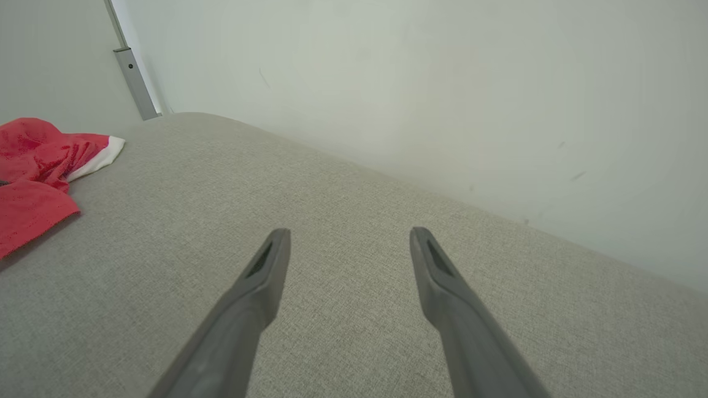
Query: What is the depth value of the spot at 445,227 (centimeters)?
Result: 27.1
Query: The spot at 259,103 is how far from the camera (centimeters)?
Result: 64.6
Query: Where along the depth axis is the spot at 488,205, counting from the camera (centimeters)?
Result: 45.0
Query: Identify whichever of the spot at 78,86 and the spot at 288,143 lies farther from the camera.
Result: spot at 78,86
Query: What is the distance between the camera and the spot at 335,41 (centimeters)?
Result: 46.6
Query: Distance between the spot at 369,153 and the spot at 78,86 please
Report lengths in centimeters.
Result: 79.8
